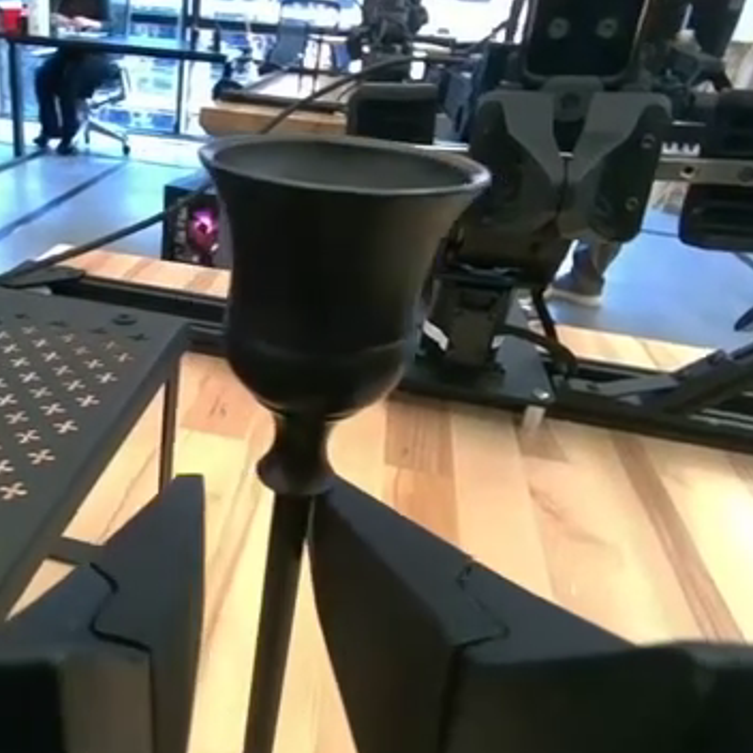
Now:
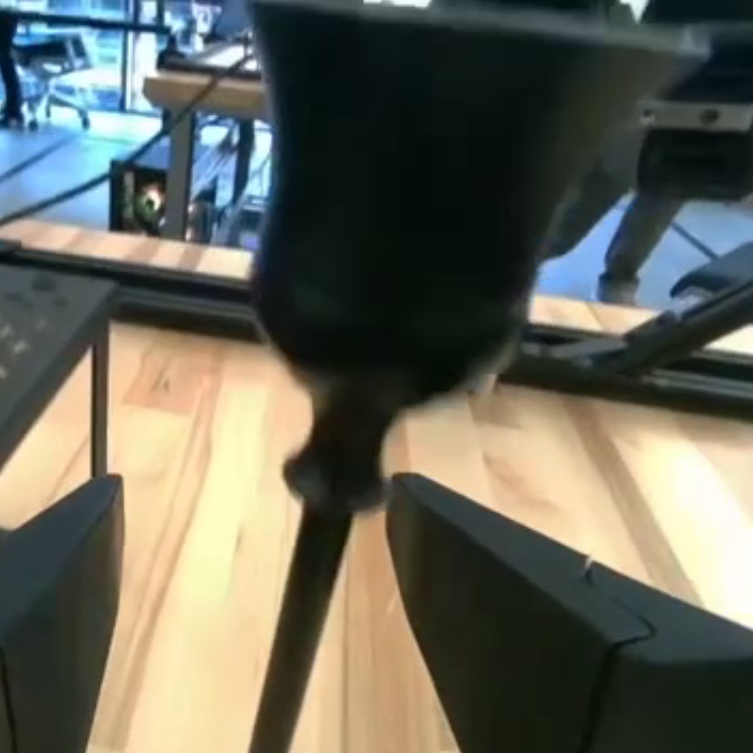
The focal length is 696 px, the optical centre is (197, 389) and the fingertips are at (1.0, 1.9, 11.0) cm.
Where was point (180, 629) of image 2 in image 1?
[235, 636]
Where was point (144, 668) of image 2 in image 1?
[208, 672]
